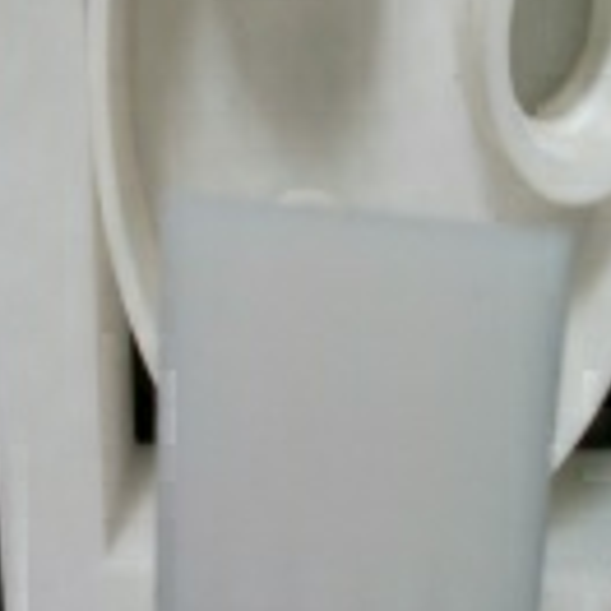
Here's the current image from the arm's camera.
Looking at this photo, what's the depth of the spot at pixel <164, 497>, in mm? ~69mm
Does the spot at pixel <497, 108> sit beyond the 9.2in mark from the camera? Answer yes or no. No
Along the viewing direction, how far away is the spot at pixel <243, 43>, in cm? ~15cm
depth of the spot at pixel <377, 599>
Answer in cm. ~7cm
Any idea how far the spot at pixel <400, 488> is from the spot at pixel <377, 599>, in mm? ~7mm
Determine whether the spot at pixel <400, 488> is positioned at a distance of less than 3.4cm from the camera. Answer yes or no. No
